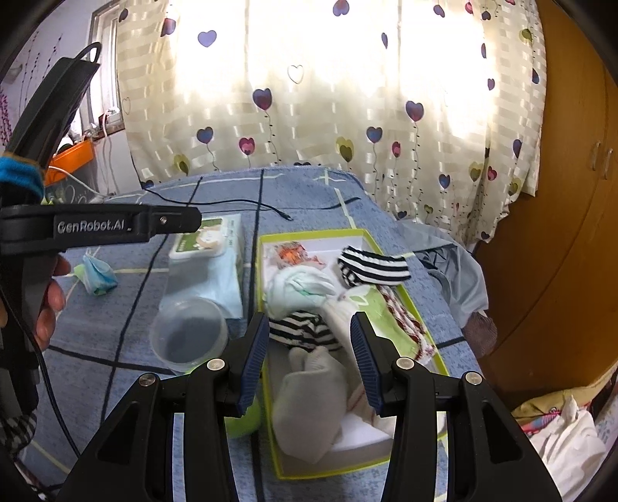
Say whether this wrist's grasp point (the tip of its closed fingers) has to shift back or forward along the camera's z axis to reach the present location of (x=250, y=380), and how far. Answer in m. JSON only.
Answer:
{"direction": "back", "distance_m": 0.052}

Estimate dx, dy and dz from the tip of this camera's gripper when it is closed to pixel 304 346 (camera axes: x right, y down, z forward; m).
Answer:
(-0.003, 0.035, 0.056)

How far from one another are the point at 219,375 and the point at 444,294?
68.1cm

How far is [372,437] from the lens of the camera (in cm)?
15.1

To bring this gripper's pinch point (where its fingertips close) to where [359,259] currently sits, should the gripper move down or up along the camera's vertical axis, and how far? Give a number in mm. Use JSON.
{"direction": "up", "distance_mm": 36}

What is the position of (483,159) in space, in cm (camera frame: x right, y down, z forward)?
(58.4, -33.0, 57.8)

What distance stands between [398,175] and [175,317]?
27.48 inches

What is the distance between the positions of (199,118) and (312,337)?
22.61 inches

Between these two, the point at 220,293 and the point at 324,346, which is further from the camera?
the point at 220,293

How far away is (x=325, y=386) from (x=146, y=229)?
0.141 meters

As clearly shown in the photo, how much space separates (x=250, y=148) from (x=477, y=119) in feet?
2.259

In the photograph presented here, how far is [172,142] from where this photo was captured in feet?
1.636

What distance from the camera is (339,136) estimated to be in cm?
58.9

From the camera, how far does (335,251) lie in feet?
1.117

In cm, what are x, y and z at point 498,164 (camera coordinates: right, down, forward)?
(62.3, -30.8, 54.1)

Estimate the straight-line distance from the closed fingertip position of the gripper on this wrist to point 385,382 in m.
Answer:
0.066

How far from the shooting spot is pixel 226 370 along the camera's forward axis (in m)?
0.073

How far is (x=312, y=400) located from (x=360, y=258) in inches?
6.05

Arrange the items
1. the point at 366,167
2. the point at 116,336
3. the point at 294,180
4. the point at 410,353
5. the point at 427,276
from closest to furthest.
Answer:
the point at 410,353 < the point at 116,336 < the point at 427,276 < the point at 294,180 < the point at 366,167

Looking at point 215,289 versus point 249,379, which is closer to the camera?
point 249,379

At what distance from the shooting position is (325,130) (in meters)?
0.568

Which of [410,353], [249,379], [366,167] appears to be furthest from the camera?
[366,167]

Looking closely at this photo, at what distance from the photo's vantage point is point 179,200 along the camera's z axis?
18.53 inches

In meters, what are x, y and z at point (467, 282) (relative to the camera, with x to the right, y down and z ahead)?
(0.464, 0.069, 0.577)

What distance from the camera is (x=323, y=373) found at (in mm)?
146

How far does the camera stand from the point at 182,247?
0.231 metres

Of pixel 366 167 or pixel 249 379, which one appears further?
pixel 366 167
